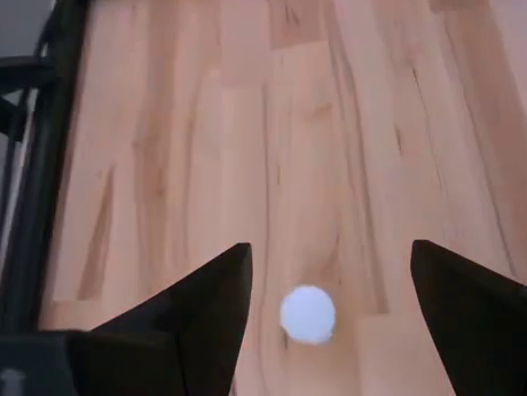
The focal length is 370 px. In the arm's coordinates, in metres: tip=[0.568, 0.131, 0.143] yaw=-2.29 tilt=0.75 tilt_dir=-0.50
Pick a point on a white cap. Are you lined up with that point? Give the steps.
White cap: pixel (308, 309)
Going straight down, the gripper lands at: (355, 302)
Error right in the picture ~ -0.020 m
Error up in the picture ~ -0.009 m
Picture right, in the arm's axes = (cos(yaw), sin(yaw)) = (cos(-2.29), sin(-2.29)) = (-0.659, -0.752)
Picture up, in the arm's axes = (-sin(yaw), cos(yaw)) = (0.752, -0.659)
Move = error right * picture right + error up * picture up = -0.020 * (-0.659, -0.752) + (-0.009) * (0.752, -0.659) = (0.006, 0.021) m
Goal = tip + move = (0.568, 0.131) + (0.006, 0.021) = (0.574, 0.152) m
Length of the move = sqrt(0.006**2 + 0.021**2) = 0.022 m
Lined up (within 0.02 m)? 0.022 >= 0.02, so no
